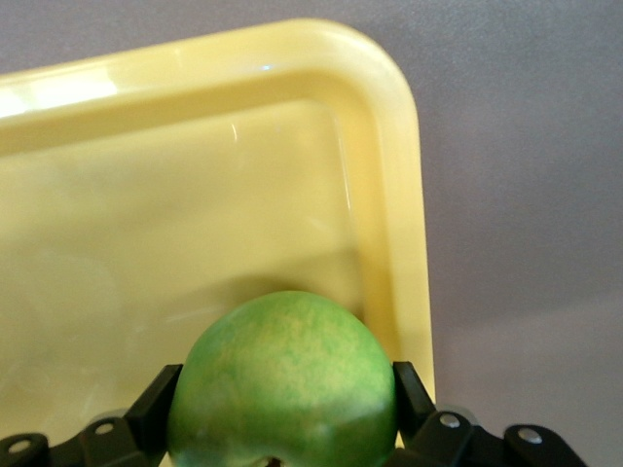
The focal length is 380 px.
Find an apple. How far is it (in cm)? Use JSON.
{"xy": [286, 381], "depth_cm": 10.9}
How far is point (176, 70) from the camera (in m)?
0.115
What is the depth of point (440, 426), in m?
0.103
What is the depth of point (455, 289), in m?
0.183
